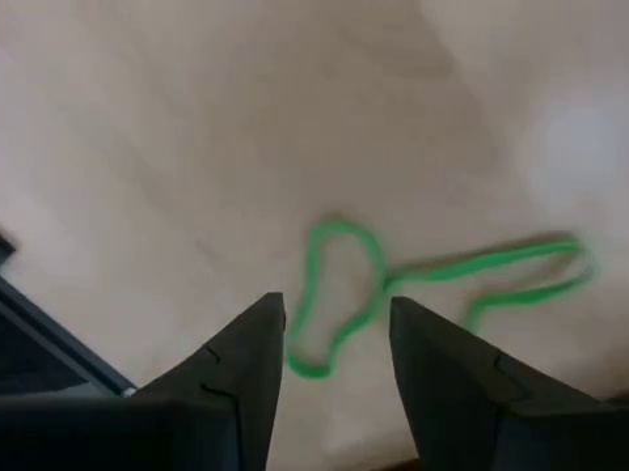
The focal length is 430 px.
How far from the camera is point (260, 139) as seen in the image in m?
0.132

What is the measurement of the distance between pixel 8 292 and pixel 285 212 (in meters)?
0.125

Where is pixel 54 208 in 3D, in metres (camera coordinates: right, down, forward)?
(-0.095, -0.010, 0.152)

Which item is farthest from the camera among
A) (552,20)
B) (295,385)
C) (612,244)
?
(295,385)

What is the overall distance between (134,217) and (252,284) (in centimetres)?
4.9

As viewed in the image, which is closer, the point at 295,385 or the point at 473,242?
the point at 473,242

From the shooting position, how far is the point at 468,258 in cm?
14.5

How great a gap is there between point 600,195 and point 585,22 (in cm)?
5.0

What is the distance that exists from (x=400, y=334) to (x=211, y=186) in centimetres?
8.0

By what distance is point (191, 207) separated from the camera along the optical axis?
0.146m

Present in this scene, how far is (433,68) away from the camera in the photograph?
117 mm

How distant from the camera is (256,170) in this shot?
5.39 inches

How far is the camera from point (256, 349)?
2.86 inches

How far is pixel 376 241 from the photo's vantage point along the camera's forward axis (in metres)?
0.145

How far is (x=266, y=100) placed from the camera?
0.126 meters

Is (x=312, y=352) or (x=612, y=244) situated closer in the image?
(x=612, y=244)

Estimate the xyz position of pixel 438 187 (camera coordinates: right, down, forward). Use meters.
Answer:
(0.038, -0.015, 0.134)
